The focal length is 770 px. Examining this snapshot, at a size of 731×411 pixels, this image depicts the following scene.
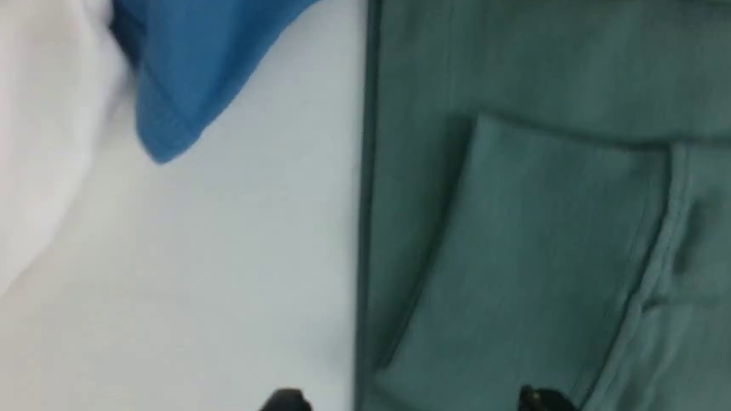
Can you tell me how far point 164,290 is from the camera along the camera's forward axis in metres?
0.246

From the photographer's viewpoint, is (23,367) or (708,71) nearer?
(708,71)

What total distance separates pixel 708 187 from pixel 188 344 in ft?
0.527

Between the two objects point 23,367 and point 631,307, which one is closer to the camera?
point 631,307

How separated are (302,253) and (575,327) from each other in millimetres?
84

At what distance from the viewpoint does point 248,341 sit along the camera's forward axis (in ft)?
0.782

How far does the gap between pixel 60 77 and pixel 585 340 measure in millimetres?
163

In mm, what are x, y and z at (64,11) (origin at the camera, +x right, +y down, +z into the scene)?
(-79, -51, 210)

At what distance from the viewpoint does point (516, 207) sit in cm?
21.8

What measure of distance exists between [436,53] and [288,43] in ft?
0.153

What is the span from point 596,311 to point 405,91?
84 mm

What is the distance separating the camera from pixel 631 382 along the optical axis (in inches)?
8.11

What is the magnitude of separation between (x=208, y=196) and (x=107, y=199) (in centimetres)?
3.5

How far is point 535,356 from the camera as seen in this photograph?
0.708ft

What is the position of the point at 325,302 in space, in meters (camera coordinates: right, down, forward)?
(-0.012, 0.030, 0.233)

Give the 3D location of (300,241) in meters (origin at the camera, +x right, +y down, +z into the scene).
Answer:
(-0.020, 0.011, 0.236)

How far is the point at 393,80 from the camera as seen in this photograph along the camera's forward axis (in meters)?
0.229

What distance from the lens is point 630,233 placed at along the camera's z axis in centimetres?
21.0

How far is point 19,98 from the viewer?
8.65 inches

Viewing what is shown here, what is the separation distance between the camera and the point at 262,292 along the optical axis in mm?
238
